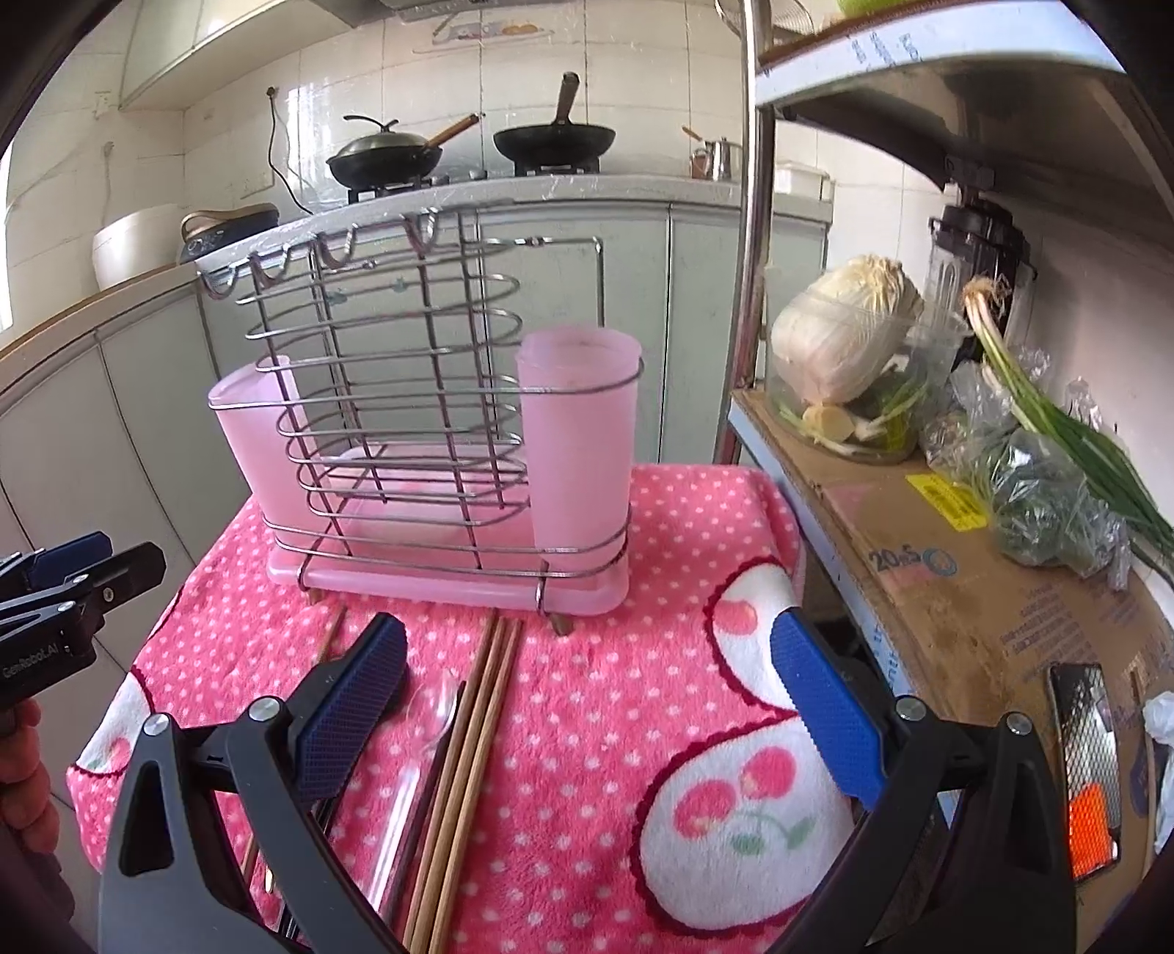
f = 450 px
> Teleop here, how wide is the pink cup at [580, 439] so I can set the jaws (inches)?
2.1
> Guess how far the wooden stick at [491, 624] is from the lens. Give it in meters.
0.278
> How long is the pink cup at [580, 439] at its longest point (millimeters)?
138
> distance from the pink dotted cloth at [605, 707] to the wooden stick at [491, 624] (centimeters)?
9.3
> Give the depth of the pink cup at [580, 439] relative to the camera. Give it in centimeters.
20.9
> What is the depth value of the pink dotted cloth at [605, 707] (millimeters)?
231
